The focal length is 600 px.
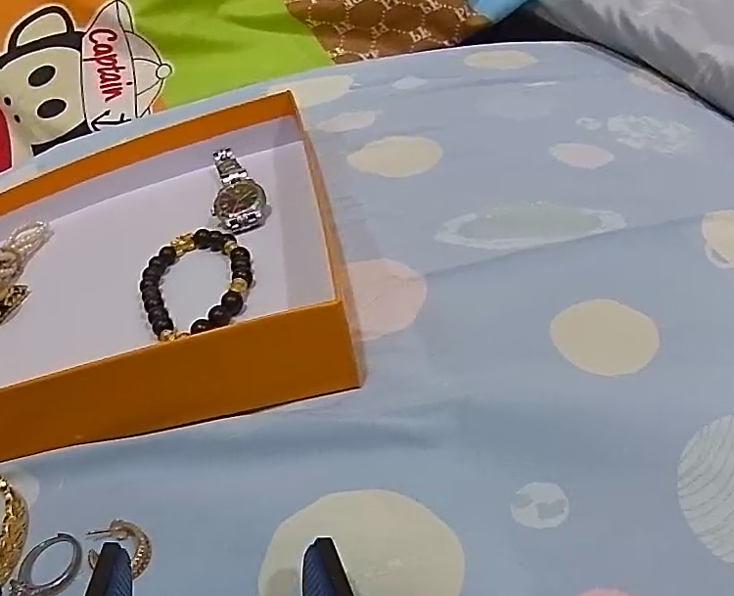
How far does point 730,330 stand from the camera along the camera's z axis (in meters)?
0.171

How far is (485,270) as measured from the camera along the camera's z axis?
0.213 metres

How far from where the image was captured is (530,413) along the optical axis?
16.0 centimetres

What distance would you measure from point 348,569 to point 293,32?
1.632ft

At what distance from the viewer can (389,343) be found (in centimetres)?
19.0

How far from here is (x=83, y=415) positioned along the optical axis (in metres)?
0.166

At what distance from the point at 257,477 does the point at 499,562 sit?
0.069 metres

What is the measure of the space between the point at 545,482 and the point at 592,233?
0.375 feet

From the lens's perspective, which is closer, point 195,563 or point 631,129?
point 195,563

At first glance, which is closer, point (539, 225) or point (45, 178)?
point (539, 225)

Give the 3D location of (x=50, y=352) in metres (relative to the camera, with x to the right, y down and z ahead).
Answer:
(-0.129, 0.020, 0.224)

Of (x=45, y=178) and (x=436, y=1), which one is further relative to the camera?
(x=436, y=1)

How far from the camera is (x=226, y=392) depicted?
0.168 meters

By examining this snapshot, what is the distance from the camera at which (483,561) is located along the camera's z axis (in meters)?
0.128

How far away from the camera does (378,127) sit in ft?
1.094

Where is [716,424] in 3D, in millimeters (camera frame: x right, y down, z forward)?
(98, 28, 145)

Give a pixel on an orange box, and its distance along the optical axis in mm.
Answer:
[57, 401], 161 mm

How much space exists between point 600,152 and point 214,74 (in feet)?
1.187
